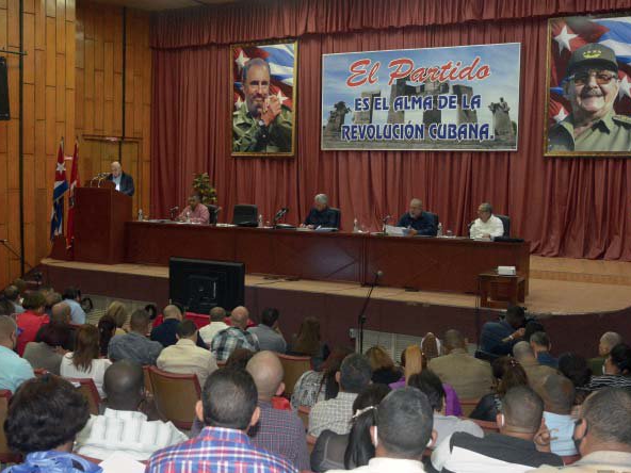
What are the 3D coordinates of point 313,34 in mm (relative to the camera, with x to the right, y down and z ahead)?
(-28, -3598, 13868)

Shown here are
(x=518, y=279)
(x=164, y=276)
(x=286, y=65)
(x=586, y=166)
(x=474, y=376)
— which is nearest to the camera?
(x=474, y=376)

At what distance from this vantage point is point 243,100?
14.7m

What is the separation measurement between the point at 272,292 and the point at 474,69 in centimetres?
554

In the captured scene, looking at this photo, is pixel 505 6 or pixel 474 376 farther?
pixel 505 6

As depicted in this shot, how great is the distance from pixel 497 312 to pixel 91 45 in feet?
32.0

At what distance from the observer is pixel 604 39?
11.2m

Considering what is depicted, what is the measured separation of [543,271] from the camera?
10333mm

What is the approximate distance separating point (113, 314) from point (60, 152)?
16.2 feet

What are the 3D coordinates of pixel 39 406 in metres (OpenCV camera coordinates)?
(-0.85, 0.52, 2.40)

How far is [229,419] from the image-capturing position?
237cm

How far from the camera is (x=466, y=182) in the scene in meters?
12.6

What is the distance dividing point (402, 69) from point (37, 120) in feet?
19.1

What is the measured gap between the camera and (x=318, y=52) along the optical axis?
1383 centimetres

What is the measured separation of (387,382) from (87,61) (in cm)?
1130

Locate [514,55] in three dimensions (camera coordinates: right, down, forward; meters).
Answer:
(3.07, -2.79, 12.00)

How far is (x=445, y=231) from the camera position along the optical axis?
12773 millimetres

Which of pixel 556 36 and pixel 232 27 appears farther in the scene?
pixel 232 27

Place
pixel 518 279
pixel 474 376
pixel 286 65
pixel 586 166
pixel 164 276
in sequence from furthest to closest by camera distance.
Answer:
pixel 286 65 > pixel 586 166 > pixel 164 276 > pixel 518 279 > pixel 474 376

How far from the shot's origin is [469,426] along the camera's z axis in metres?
3.53

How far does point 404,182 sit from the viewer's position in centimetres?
1316

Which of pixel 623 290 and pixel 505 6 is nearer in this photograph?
pixel 623 290

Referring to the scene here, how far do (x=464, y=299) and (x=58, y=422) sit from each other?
645 cm
